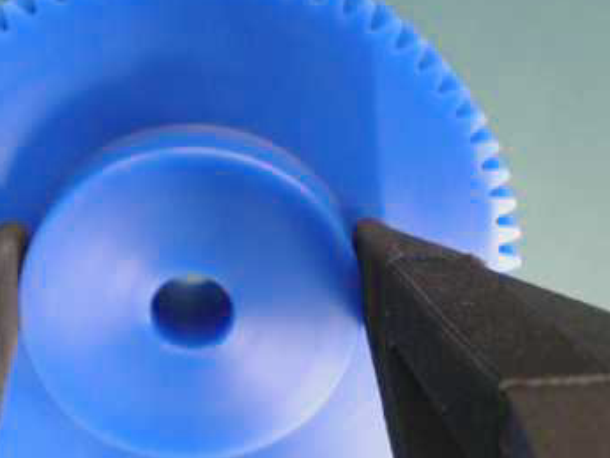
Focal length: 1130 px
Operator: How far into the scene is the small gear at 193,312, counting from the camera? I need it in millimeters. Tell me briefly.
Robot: Roughly 161 mm from the viewpoint.
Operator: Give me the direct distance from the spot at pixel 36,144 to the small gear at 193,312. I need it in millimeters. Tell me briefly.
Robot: Estimated: 33 mm.
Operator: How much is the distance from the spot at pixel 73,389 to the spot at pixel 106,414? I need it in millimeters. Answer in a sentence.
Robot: The distance is about 6 mm.
